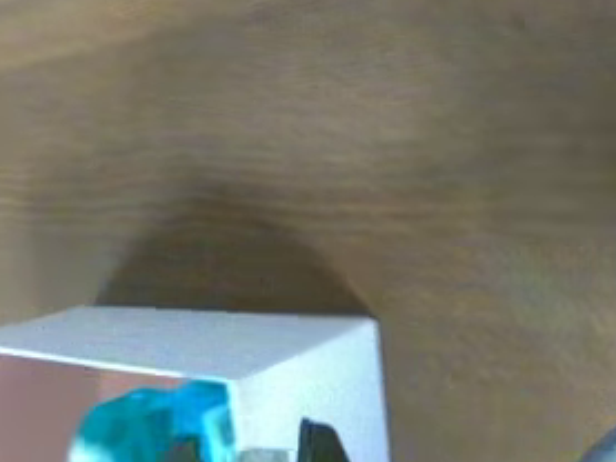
- I want to know how far the spot at (101, 96) is from the camera.
1. 38.4 centimeters
2. 80.8 centimeters
- 1
- For the spot at (12, 292) and the spot at (341, 289), how much farther from the camera is the first?
1. 37.7 centimeters
2. 23.6 centimeters
3. 14.7 centimeters
4. 9.2 centimeters
- 3
- How far back from the lens is the spot at (394, 145)?
1. 103.1 centimeters
2. 54.5 centimeters
3. 28.8 centimeters
4. 15.2 centimeters
- 3
- Order the spot at (254, 385) and the spot at (321, 229) by distance to the camera: which is closest?
1. the spot at (254, 385)
2. the spot at (321, 229)
- 1
- Quick check: how far is the spot at (341, 289) from the spot at (321, 229)?
1. 1.4 centimeters
2. 9.8 centimeters
3. 5.1 centimeters
4. 2.7 centimeters
- 4
- Determine the distance from the spot at (465, 318) to the spot at (12, 292).
1. 14.2 centimeters
2. 6.5 centimeters
3. 31.0 centimeters
- 3
- how far away is the spot at (465, 318) from the camera in this shot
1. 13.4 centimeters
2. 3.0 centimeters
3. 28.2 centimeters
4. 6.4 centimeters
- 3
